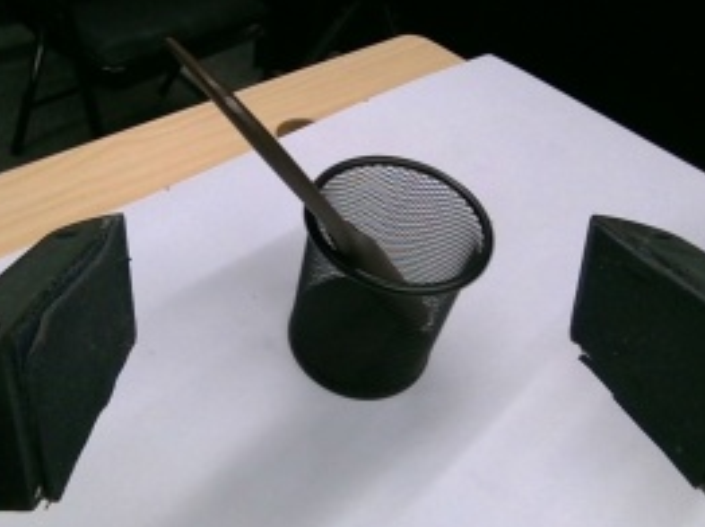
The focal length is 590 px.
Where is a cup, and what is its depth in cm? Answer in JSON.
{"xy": [367, 321], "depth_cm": 27.0}
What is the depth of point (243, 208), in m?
0.41
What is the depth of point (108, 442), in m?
0.28
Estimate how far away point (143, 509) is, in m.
0.26
